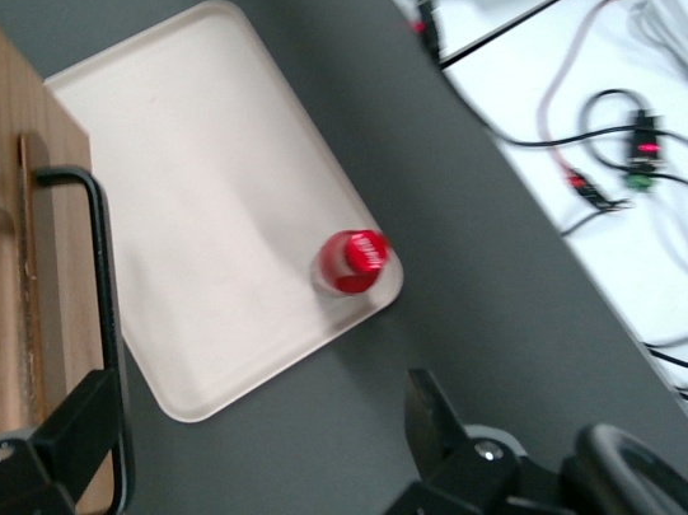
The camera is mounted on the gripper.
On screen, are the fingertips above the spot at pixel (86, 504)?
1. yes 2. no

1

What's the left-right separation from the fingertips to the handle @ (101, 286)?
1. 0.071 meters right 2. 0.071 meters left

2

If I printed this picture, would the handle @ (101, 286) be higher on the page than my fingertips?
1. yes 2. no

1

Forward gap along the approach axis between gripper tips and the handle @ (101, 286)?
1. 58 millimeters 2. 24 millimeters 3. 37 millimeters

1

